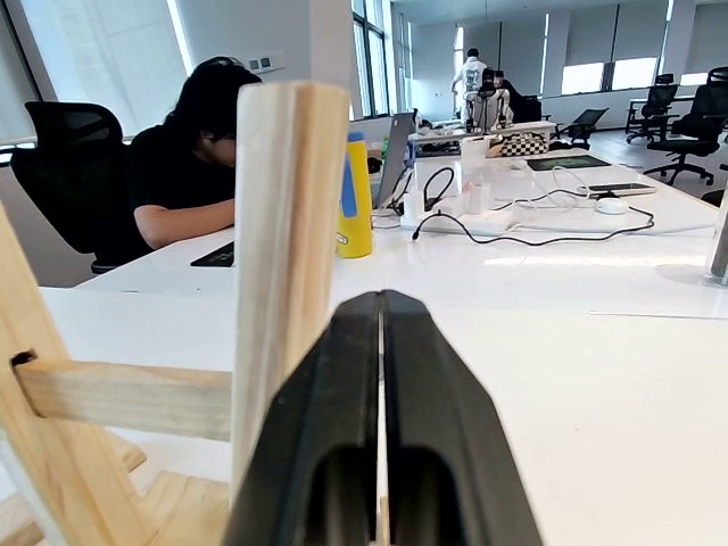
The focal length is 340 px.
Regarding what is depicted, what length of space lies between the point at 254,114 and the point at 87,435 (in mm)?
164

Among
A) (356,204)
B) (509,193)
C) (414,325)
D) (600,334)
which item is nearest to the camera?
(414,325)

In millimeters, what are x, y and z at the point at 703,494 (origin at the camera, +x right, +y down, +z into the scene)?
(190, 116, 191)

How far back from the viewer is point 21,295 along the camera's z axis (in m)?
0.14

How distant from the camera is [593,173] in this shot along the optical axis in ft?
3.00

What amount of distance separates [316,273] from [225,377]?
0.174 feet

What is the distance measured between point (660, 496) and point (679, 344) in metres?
0.17

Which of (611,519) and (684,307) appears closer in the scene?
(611,519)

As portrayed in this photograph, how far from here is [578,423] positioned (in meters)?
0.24

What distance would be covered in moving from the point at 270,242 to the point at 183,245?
789 millimetres

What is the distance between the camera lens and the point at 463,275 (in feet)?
1.56

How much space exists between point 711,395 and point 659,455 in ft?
0.27

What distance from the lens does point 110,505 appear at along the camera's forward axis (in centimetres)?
16.4

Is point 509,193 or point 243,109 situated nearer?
point 243,109

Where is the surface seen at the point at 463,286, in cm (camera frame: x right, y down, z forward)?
(12.3, -0.6, 44.6)

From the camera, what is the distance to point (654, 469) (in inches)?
8.21

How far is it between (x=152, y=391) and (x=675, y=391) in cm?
33.7

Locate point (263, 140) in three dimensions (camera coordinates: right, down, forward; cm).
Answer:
(-2.6, -3.7, 8.5)

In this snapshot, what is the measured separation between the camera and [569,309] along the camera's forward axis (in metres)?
0.37

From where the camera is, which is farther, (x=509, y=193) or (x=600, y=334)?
(x=509, y=193)

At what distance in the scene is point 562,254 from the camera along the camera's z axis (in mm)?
501

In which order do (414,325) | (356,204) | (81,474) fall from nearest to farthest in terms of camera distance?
(414,325) → (81,474) → (356,204)

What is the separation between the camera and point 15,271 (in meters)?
0.14
